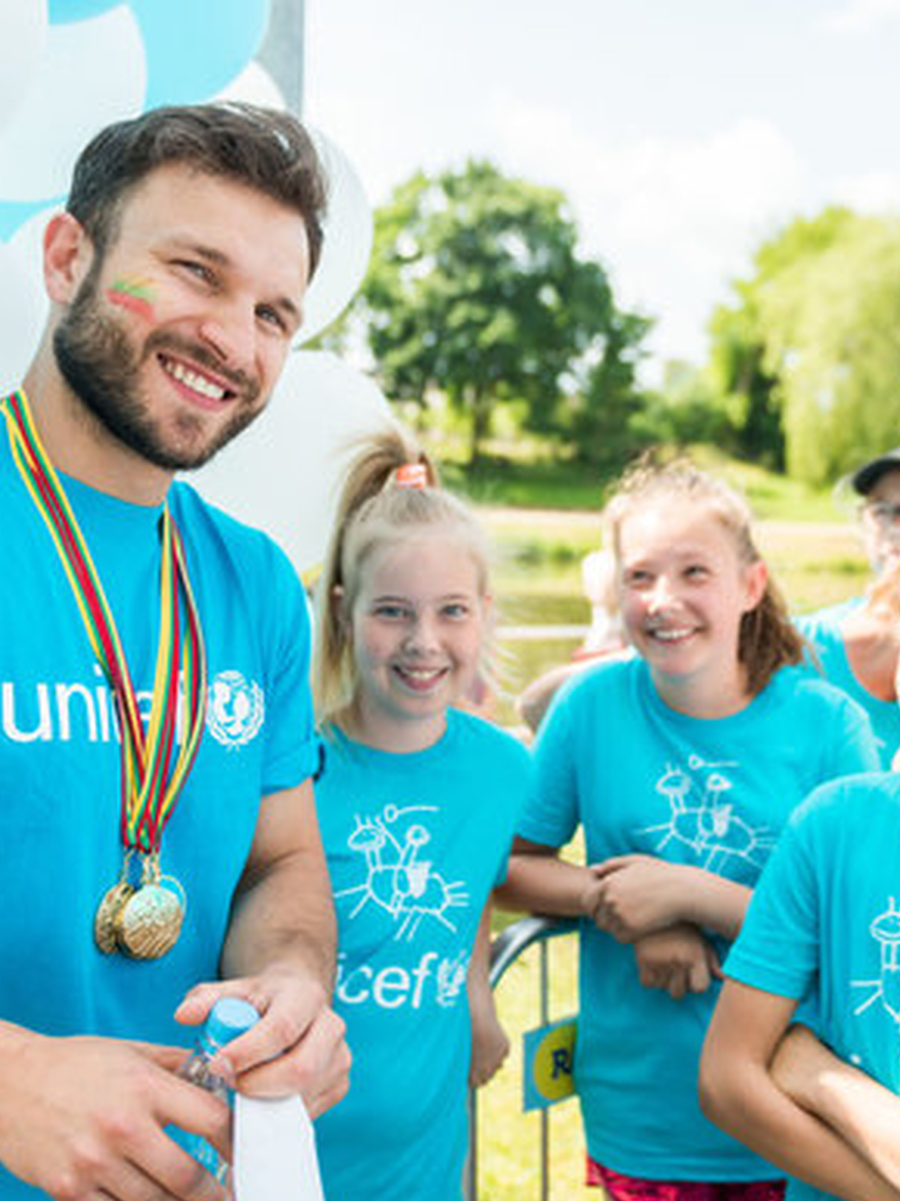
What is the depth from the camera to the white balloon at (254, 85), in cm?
268.4
